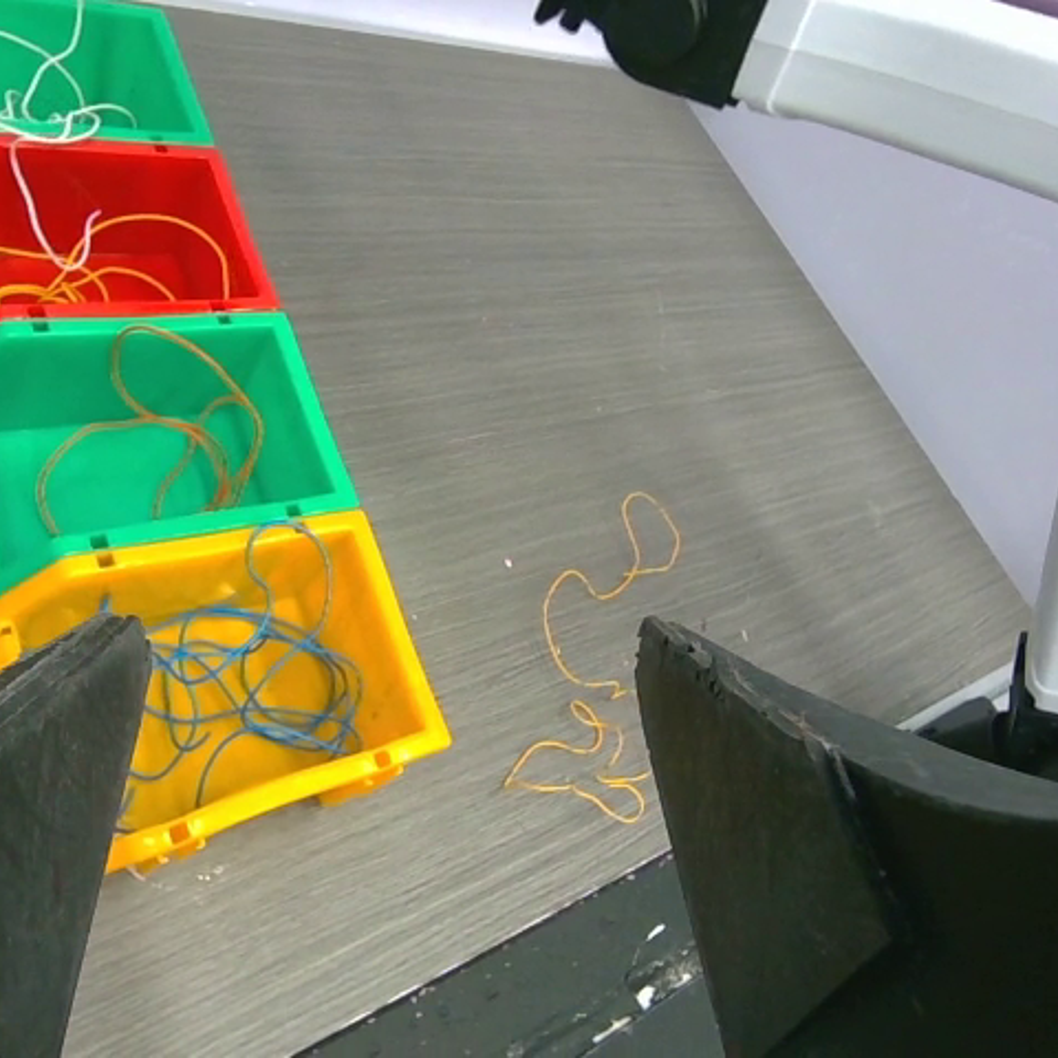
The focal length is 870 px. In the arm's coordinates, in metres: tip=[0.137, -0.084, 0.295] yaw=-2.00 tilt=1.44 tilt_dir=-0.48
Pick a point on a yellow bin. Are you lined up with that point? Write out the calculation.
Yellow bin: at (150, 583)
Where the gripper would land, going straight down: (139, 893)
Error right in the image ≈ -0.022 m
Error up in the image ≈ 0.114 m
Image right, in the arm's axes = (cos(yaw), sin(yaw)) = (cos(-2.00), sin(-2.00)) = (-0.416, -0.909)
Image up, in the arm's axes = (-sin(yaw), cos(yaw)) = (0.909, -0.416)
Move = error right × image right + error up × image up = -0.022 × (-0.416, -0.909) + 0.114 × (0.909, -0.416) = (0.113, -0.027) m
New position = tip + move = (0.137, -0.084) + (0.113, -0.027) = (0.250, -0.111) m
Length of the move = √(0.113² + (-0.027)²) = 0.116 m
Lined up (within 0.02 m)? 0.116 ≥ 0.02, so no
